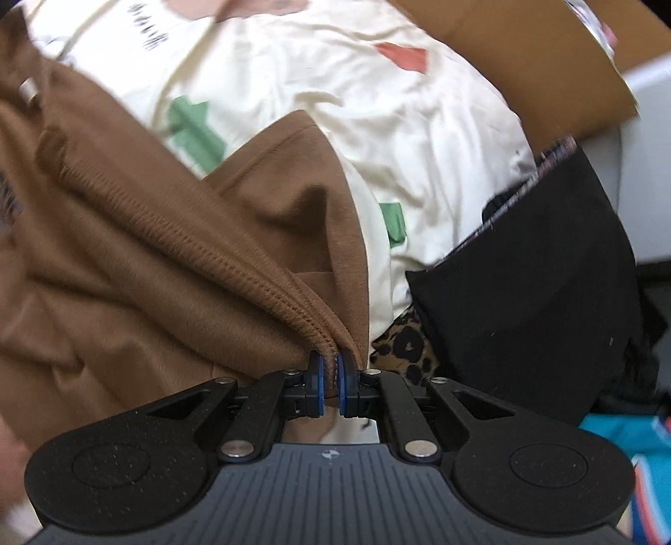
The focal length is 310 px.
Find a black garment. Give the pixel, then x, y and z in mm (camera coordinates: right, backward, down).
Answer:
[528, 285], at (149, -204, 0)

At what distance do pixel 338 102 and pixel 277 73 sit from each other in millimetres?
62

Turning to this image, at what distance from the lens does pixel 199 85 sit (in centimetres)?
20.3

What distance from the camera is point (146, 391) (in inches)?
5.31

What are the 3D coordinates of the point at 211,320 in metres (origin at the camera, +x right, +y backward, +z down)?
(-0.054, -0.129, 0.015)

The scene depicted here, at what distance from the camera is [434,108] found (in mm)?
295

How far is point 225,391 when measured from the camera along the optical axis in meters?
0.080

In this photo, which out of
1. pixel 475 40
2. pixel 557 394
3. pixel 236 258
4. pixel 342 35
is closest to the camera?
pixel 236 258

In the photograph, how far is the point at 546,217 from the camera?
0.202 meters

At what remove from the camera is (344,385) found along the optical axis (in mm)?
103

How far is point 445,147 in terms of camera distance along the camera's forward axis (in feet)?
0.948

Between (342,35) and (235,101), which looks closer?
(235,101)

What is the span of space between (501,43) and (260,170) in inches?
14.61

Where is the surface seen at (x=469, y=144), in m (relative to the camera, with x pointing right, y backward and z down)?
(0.149, -0.292, -0.154)

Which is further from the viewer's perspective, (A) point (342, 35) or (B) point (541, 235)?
(A) point (342, 35)

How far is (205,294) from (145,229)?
0.039 meters

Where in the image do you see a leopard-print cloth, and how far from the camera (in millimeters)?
(402, 343), 223 millimeters

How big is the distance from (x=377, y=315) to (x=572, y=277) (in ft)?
0.560

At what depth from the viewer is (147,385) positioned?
5.32 inches
